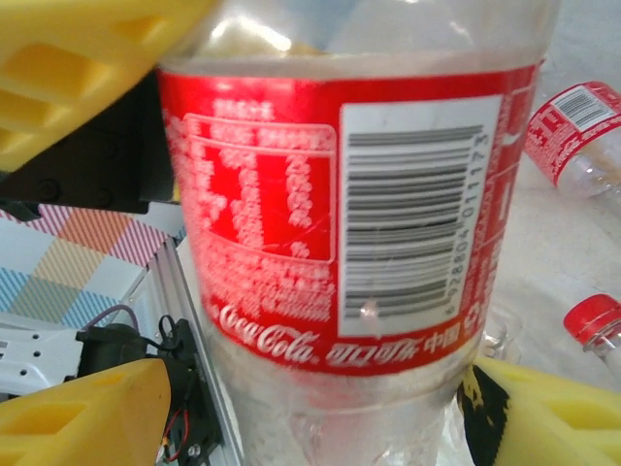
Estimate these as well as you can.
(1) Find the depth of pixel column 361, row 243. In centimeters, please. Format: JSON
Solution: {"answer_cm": 5.6}
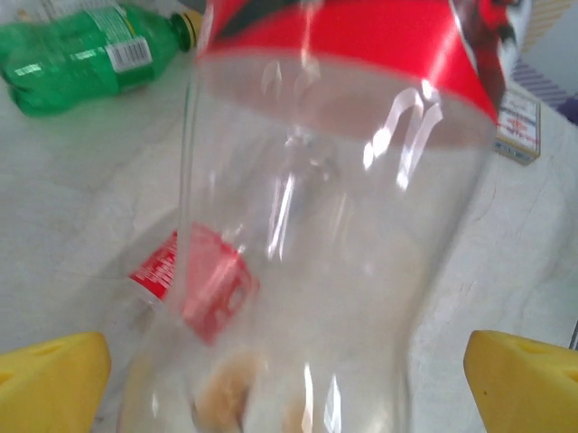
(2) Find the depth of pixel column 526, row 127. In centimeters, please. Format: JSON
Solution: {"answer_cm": 37.9}
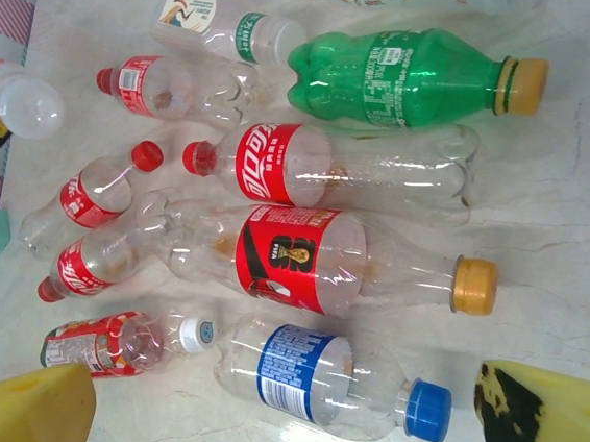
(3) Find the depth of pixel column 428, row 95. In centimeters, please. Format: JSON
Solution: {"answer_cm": 24.4}
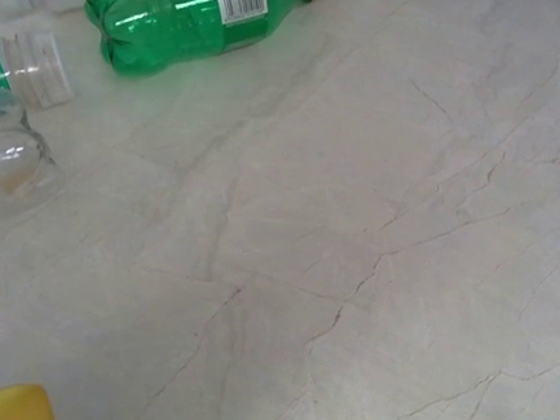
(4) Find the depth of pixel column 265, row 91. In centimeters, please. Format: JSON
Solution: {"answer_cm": 33.5}
